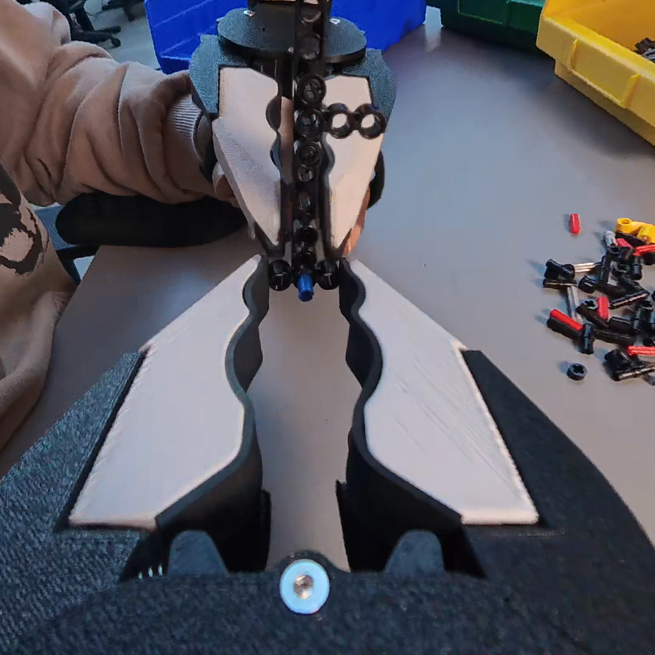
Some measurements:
I'd like the distance from the camera to the grey table at <494, 177>. Tell me briefly. 0.320 meters.
I'd like the distance from the camera to the point at <93, 126>. Tell me briefly. 0.292 meters.
I'd like the distance from the camera to the point at <476, 141>. Tell me briefly. 0.354 meters.
I'd like the distance from the camera to the green bin at <522, 8>. Tell me briefly. 0.406 meters.
I'd like the distance from the camera to the blue pin at <305, 290>. Tell me briefly. 0.142 meters.
